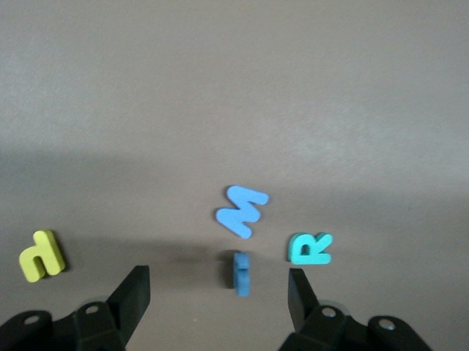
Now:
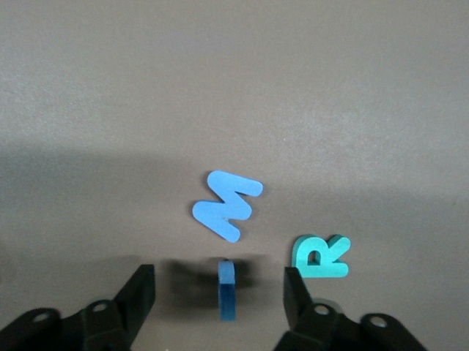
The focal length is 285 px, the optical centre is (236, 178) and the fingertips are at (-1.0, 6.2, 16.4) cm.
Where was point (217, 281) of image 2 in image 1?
[233, 267]
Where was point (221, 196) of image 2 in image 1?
[238, 204]
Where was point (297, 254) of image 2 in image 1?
[293, 247]
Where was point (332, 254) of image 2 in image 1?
[318, 247]
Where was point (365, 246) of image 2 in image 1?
[343, 240]
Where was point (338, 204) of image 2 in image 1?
[324, 209]
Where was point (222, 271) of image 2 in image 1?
[237, 260]
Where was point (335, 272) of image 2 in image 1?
[321, 260]
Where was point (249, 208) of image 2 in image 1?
[258, 213]
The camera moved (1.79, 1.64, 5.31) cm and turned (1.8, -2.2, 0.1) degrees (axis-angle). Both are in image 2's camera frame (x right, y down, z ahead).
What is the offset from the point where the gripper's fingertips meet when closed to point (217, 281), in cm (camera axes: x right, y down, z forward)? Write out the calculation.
In image 1: (233, 267)
Lens distortion: small
Without the rotation = (233, 267) rotated by (-1.8, 2.2, -0.1) degrees = (244, 277)
Parallax in x = 244 - 217 = 27 px
Pixels from centre = 244 - 236 = 8 px
Depth = (focal length * move right - pixels from centre * move ahead) / parallax = (285 * 1.79 - 8 * 5.31) / 27 = (510.15 - 42.48) / 27 = 467.67 / 27 = 17.3 cm
Right of the camera = (x - centre x) * depth / focal length = (217 - 236) * 17.3 / 285 = -1.2 cm
Down from the camera = (y - centre y) * depth / focal length = (281 - 178) * 17.3 / 285 = 6.3 cm
From the fingertips = (right, down, depth) - fingertips = (-1.2, 6.3, 17.3) - (-1.0, 6.2, 16.4) = (-0.2, 0.1, 0.9) cm
Is that point where the fingertips would close? maybe
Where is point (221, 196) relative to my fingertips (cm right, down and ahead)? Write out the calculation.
In image 1: (238, 204)
Lens distortion: small
Without the rotation = (238, 204) rotated by (-1.8, 2.2, -0.1) degrees = (249, 213)
Parallax in x = 249 - 221 = 28 px
Pixels from centre = 249 - 236 = 13 px
Depth = (focal length * move right - pixels from centre * move ahead) / parallax = (285 * 1.79 - 13 * 5.31) / 28 = (510.15 - 69.03) / 28 = 441.12 / 28 = 15.8 cm
Right of the camera = (x - centre x) * depth / focal length = (221 - 236) * 15.8 / 285 = -0.8 cm
Down from the camera = (y - centre y) * depth / focal length = (196 - 178) * 15.8 / 285 = 1.0 cm
From the fingertips = (right, down, depth) - fingertips = (-0.8, 1.0, 15.8) - (-1.0, 6.2, 16.4) = (0.2, -5.2, -0.6) cm
Is that point where the fingertips would close? no
